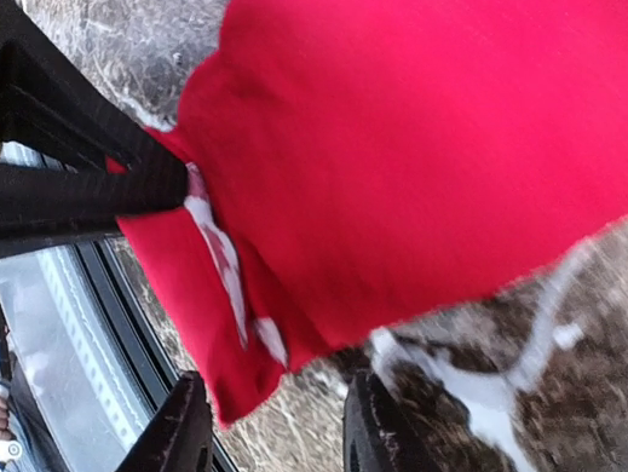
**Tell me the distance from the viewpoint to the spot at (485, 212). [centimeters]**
I'd estimate 7.0 centimeters.

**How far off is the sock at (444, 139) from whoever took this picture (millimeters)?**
71 millimeters.

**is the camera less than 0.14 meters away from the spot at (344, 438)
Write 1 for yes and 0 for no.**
1

